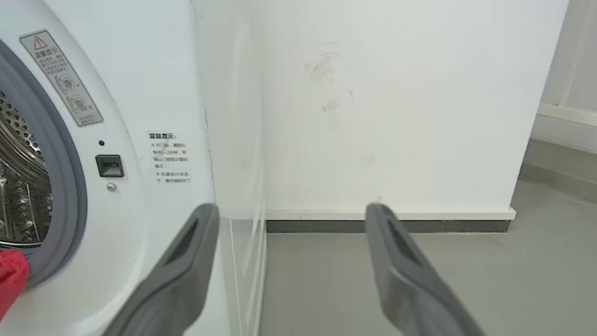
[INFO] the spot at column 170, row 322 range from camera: 0.077 m.
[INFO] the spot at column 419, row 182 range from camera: 1.011 m.
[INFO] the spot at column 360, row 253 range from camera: 1.000 m.
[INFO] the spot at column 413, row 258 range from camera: 0.091 m.
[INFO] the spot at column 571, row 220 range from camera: 1.133 m.
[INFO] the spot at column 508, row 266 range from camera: 0.951 m.
